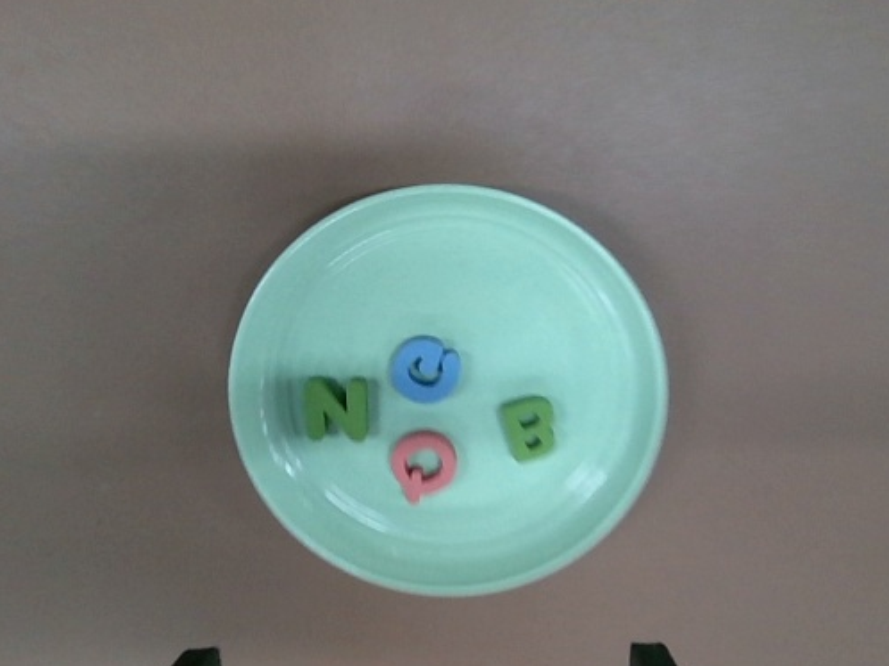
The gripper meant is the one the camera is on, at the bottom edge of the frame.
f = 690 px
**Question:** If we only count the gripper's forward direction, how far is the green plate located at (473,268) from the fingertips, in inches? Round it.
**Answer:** Approximately 6 inches.

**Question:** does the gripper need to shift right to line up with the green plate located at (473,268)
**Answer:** Yes.

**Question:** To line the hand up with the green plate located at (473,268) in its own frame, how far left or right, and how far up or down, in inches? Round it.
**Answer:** Right by 1 inch and up by 4 inches.

